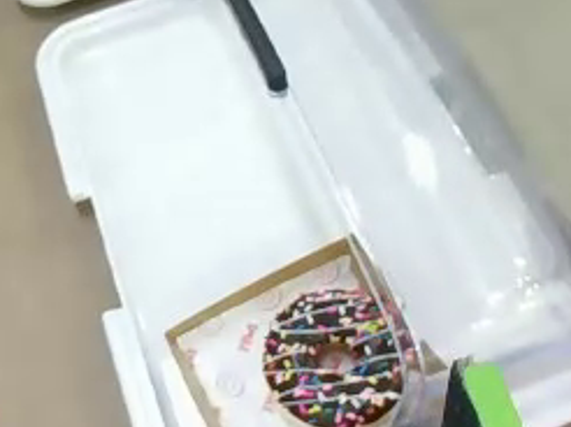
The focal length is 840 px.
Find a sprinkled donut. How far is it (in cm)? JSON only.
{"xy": [333, 358], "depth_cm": 50.3}
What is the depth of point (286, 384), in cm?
50.0
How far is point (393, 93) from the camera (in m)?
0.442
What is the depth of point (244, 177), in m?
0.626
